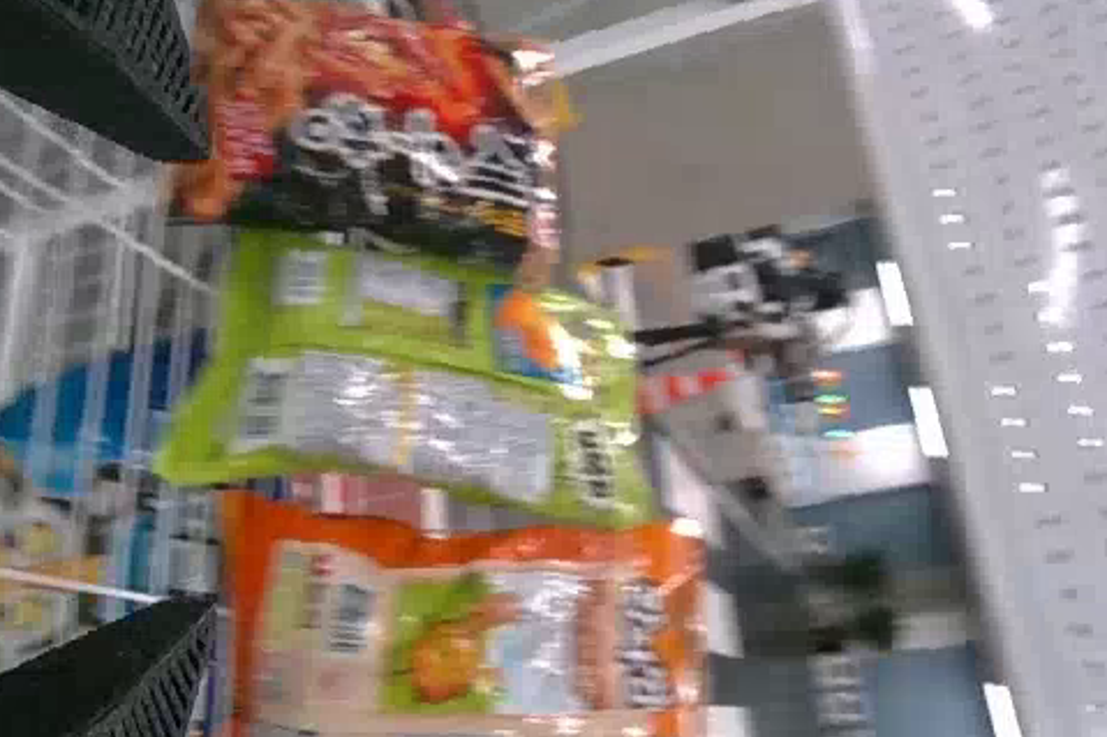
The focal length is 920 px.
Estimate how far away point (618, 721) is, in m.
0.402
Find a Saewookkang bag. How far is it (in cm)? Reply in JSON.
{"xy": [458, 694], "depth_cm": 39.2}
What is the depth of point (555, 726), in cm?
39.5
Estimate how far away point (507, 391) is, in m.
0.460
